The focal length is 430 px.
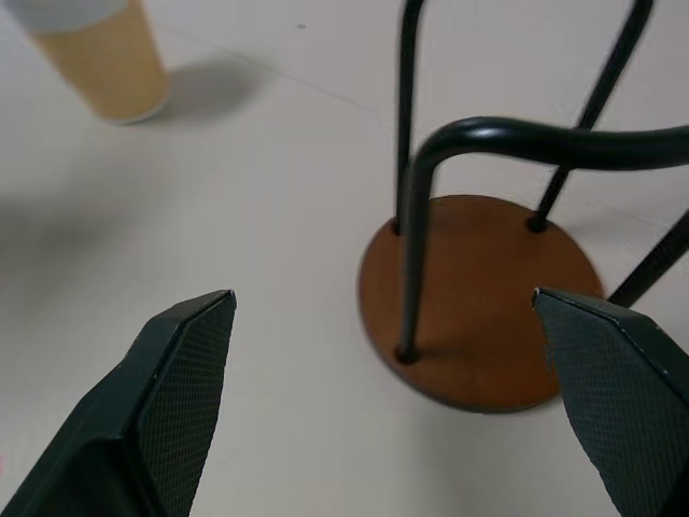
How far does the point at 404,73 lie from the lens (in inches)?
5.48

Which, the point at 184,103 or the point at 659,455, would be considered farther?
the point at 184,103

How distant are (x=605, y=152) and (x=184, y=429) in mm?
82

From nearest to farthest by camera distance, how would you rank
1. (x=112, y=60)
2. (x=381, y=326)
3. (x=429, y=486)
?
(x=429, y=486) < (x=381, y=326) < (x=112, y=60)

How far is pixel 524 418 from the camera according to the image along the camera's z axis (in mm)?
164

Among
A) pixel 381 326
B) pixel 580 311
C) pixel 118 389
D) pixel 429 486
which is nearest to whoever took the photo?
pixel 118 389

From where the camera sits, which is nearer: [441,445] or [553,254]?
[441,445]

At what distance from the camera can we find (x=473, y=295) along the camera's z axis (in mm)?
190

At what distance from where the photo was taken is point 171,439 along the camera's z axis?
0.063 meters

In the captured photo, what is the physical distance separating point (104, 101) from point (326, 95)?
144 millimetres

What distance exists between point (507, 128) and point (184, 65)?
31.5 centimetres

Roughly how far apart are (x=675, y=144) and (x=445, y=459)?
13.1 centimetres

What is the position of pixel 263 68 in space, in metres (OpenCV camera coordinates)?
(-0.057, -0.142, 0.314)

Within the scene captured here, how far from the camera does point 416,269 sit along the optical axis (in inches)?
4.73

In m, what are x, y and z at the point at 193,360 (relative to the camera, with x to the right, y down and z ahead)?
(-0.025, 0.018, 0.073)

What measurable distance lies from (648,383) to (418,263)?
61 mm

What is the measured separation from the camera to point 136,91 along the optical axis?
0.271 m

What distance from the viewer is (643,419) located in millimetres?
65

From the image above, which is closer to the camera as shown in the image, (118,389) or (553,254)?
(118,389)

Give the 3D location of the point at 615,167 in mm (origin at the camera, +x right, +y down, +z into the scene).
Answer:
(46, -15, 69)

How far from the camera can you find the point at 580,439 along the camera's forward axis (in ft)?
0.264

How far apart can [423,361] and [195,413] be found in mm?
119

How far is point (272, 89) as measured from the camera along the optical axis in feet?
0.978
